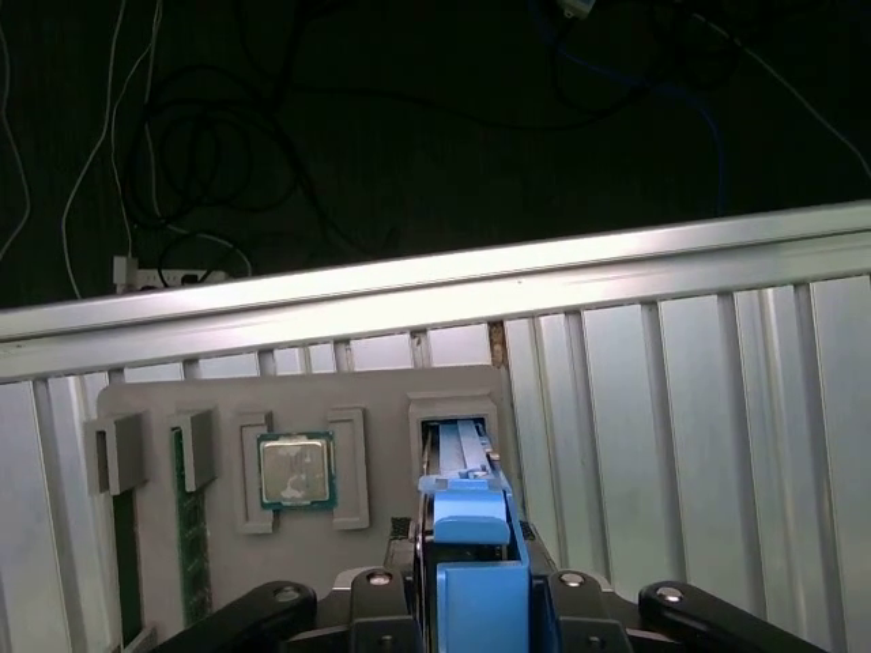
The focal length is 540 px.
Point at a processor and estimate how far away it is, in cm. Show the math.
Pixel: (296, 472)
Edges: (259, 472), (334, 469)
Size in pixels = √((334 - 259)² + (472 - 469)²) = 75 px
Real size ≈ 3.6 cm
Depth = focal length · real size / size in pixels = 540 · 3.6 / 75 = 25.9 cm
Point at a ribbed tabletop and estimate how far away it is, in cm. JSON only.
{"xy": [682, 407], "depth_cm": 27.9}
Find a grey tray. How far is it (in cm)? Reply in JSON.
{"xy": [354, 407], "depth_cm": 27.1}
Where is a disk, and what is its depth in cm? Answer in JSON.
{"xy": [471, 536], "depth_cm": 12.8}
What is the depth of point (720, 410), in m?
0.279
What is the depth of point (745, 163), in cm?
110.3
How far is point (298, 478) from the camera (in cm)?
26.0
